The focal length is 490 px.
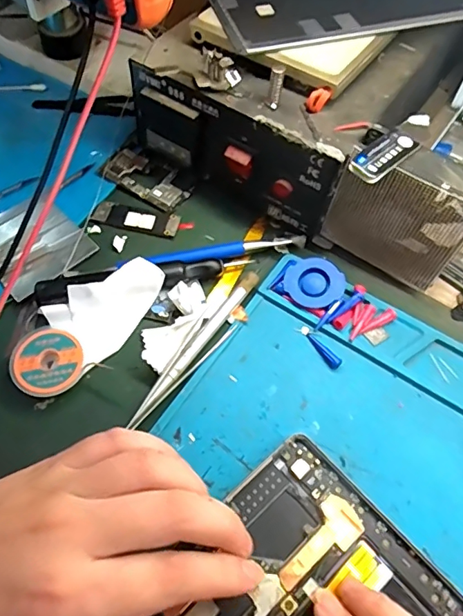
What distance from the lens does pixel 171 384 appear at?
0.297m

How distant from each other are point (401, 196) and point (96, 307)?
19.9 centimetres

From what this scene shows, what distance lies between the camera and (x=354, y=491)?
0.272m

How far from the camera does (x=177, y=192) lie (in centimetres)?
37.8

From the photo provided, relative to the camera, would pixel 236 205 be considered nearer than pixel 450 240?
No

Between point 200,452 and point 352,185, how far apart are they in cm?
18.4

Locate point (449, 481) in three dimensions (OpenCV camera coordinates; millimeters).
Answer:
(116, 93, 284)

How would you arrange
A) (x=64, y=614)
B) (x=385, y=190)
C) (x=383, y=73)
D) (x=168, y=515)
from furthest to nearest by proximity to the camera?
(x=383, y=73)
(x=385, y=190)
(x=168, y=515)
(x=64, y=614)

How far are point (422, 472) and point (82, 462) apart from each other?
0.183 m

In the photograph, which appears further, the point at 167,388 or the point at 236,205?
the point at 236,205

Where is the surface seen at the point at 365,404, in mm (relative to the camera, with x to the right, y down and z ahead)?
(78, 56, 302)

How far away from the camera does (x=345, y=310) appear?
1.056 feet

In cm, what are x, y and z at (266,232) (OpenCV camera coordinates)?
(2.5, -5.6, 36.3)

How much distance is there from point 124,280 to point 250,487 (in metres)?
0.148

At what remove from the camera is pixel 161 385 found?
0.965 ft

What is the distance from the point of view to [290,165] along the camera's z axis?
311 mm

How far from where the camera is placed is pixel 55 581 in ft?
0.609

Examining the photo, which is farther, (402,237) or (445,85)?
(445,85)

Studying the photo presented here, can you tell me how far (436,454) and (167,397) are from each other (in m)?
0.154

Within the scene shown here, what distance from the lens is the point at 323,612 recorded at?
21.9 centimetres

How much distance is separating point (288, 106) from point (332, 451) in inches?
8.19

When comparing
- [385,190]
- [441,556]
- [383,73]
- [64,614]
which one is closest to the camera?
[64,614]

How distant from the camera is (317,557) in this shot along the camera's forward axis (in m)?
0.255
